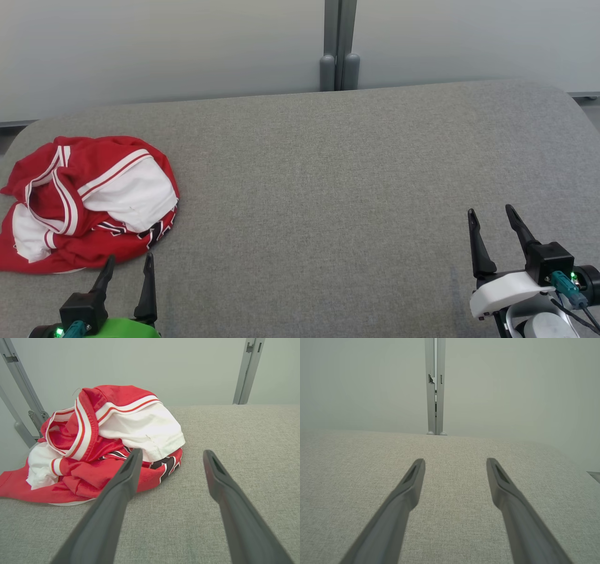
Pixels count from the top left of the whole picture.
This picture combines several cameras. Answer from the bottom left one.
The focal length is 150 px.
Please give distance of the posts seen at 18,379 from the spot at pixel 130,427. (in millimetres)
Just about 761 mm.
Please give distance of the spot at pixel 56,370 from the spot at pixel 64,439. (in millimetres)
Just about 580 mm.
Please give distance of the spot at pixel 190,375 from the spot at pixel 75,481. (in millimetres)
Just about 618 mm.
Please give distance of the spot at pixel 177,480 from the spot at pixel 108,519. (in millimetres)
Just about 157 mm.
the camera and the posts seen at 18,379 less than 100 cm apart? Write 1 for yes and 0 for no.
1
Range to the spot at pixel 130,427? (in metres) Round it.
About 0.22 m.
